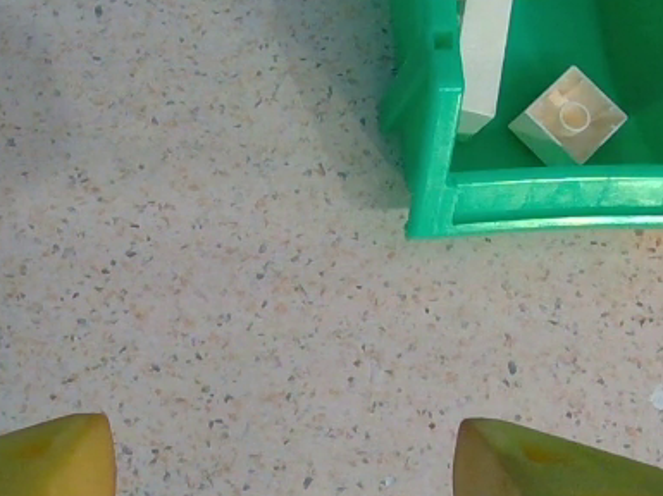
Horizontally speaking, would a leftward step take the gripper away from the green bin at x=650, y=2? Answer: Yes
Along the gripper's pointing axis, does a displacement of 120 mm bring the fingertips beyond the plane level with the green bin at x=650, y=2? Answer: No
